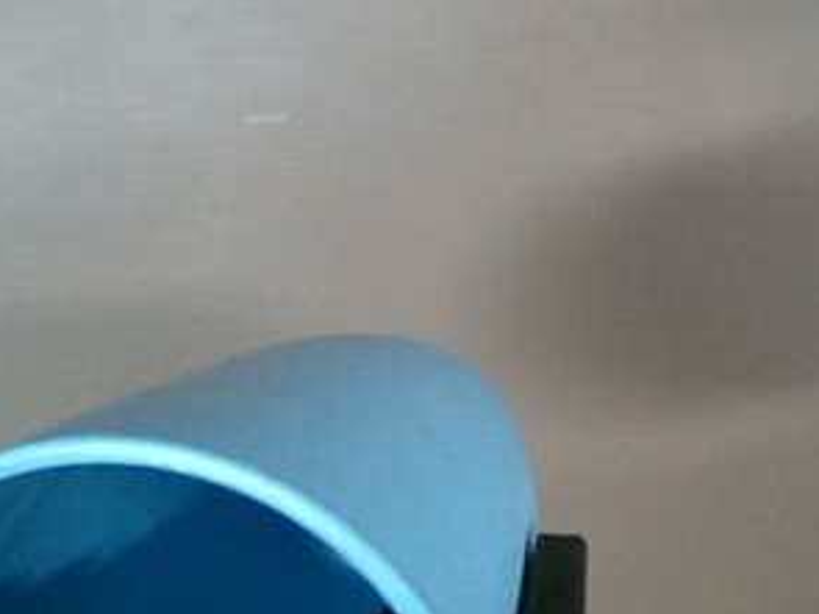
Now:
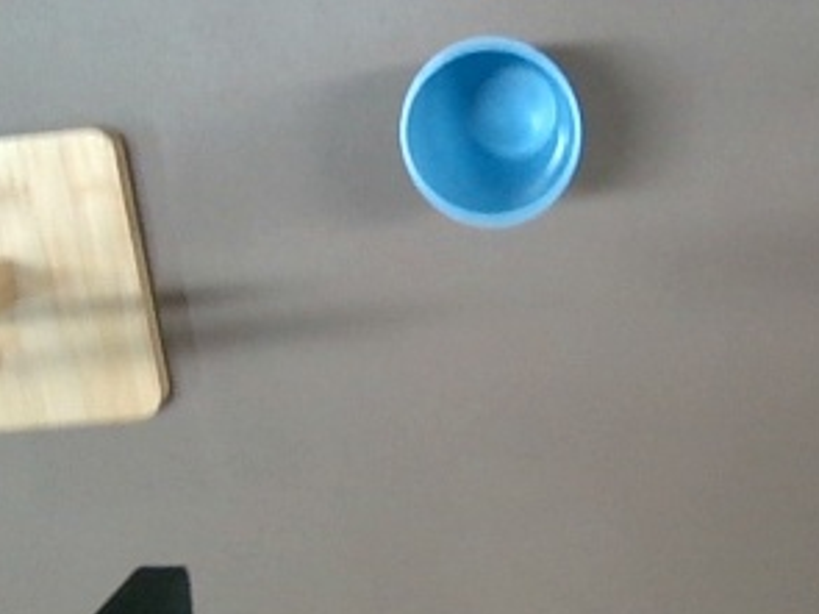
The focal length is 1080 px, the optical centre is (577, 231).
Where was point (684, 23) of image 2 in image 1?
[492, 254]
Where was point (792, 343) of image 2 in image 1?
out of view
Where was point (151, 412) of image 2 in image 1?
out of view
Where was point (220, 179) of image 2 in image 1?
out of view
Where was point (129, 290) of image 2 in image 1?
out of view
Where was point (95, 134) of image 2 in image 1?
out of view
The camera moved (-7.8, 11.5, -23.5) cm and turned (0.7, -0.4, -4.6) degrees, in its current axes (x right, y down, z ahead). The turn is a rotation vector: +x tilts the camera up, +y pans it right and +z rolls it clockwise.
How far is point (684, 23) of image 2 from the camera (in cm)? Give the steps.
In image 1: (492, 254)
Lens distortion: small
With the camera's turn undone = (492, 254) rotated by (-0.7, 0.4, 4.6) degrees = (497, 261)
Shift in y = 261 - 23 = 238 px
Pixels from centre = 261 - 231 = 30 px
Depth = (focal length * move down - pixels from centre * move ahead) / shift = (1080 * 11.5 - 30 * (-23.5)) / 238 = (12420 - (-705)) / 238 = 13125 / 238 = 55.1 cm
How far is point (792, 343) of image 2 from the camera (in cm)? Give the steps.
In image 1: out of view, so can't triangulate
Estimated depth ≈ 58.7 cm
